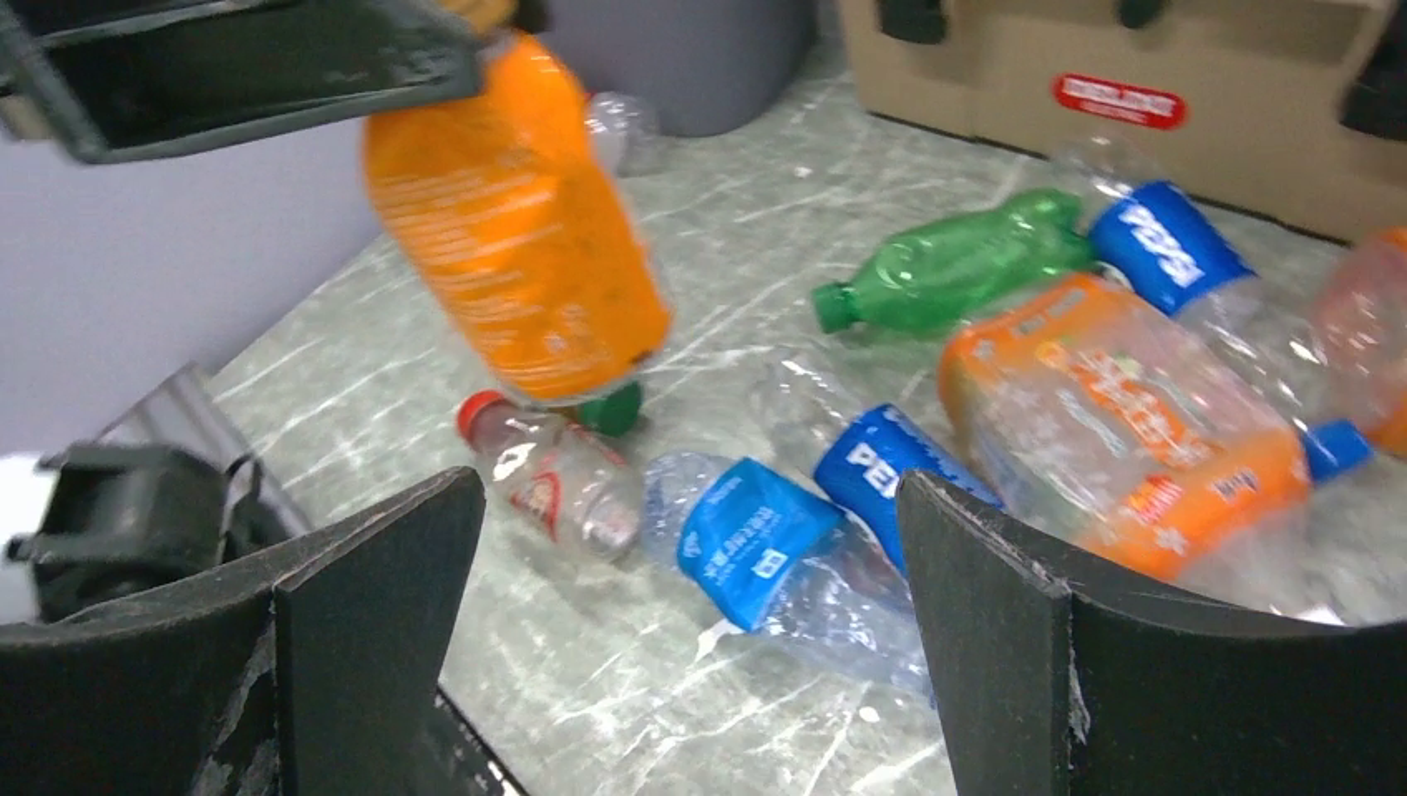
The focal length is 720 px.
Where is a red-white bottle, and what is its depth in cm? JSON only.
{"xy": [564, 480], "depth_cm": 38.1}
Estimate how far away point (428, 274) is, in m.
0.184
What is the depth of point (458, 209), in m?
0.171
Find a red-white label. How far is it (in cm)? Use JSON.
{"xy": [1140, 106], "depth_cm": 42.1}
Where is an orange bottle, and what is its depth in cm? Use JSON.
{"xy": [490, 189], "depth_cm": 16.8}
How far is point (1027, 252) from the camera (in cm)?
40.4
